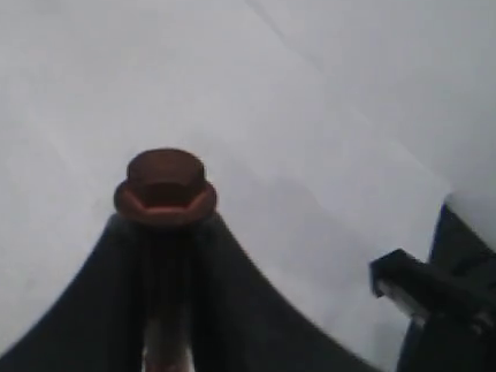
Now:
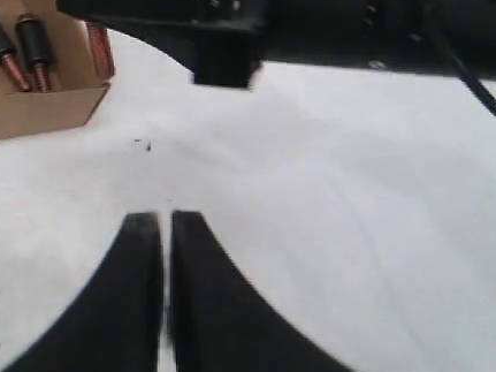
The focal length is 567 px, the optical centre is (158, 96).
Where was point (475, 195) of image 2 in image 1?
[300, 180]
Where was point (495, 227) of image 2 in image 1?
[319, 209]
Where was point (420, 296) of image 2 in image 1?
hidden
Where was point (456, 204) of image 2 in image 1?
[282, 195]
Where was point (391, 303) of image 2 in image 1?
hidden
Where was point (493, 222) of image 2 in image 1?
[317, 205]
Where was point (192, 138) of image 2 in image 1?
[6, 201]
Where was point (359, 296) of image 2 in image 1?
hidden
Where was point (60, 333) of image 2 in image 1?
on the gripper
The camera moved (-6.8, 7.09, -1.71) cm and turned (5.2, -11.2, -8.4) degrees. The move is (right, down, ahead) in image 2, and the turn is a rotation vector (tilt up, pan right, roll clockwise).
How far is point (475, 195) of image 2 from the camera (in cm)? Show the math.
Same point in image 1: (300, 180)
Lens distortion: small
With the camera's turn undone = (300, 180) rotated by (-5.2, 11.2, 8.4) degrees = (410, 272)
Shift in y = 272 - 195 = 77 px
Pixels from centre = 272 - 96 = 176 px
Depth = (focal length · move down - pixels from centre · move ahead) / shift = (567 · 7.09 - 176 · (-1.71)) / 77 = (4020.03 - (-300.96)) / 77 = 4320.99 / 77 = 56.1 cm
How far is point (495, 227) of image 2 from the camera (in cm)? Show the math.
Same point in image 1: (319, 209)
Lens distortion: small
With the camera's turn undone = (319, 209) rotated by (-5.2, 11.2, 8.4) degrees = (428, 308)
Shift in y = 308 - 227 = 81 px
Pixels from centre = 308 - 96 = 212 px
Depth = (focal length · move down - pixels from centre · move ahead) / shift = (567 · 7.09 - 212 · (-1.71)) / 81 = (4020.03 - (-362.52)) / 81 = 4382.55 / 81 = 54.1 cm
